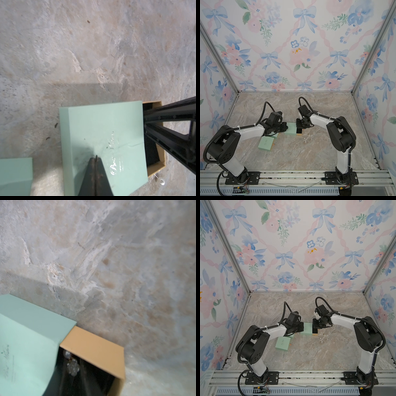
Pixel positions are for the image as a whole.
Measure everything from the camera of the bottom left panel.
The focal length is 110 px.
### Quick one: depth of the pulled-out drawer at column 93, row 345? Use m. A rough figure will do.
I'd say 0.08 m.

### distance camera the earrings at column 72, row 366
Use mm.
86 mm from the camera.

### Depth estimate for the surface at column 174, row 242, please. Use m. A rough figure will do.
Its depth is about 0.08 m.

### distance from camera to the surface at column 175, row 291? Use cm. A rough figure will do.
9 cm, roughly.

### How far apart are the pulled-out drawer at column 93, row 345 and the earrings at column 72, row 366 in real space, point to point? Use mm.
Best guess: 25 mm.

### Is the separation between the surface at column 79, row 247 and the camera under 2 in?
nope

